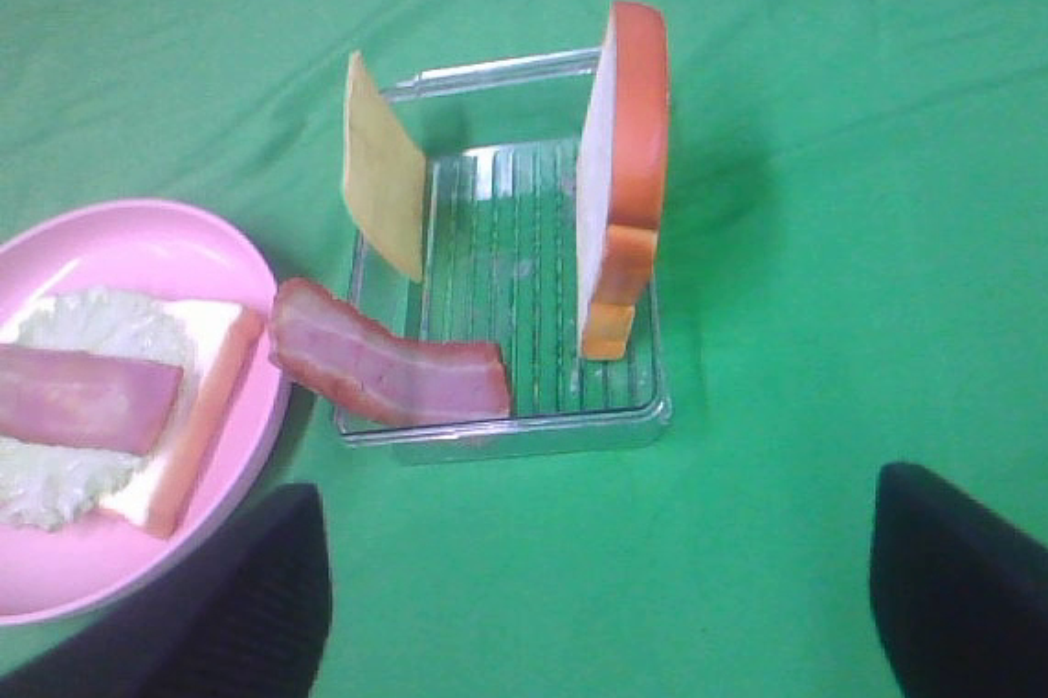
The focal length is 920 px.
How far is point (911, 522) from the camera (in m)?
0.107
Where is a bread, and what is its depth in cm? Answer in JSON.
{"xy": [621, 162], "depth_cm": 31.4}
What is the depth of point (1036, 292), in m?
0.389
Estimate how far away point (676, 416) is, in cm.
39.1
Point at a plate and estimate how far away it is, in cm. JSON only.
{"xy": [160, 248], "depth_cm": 47.5}
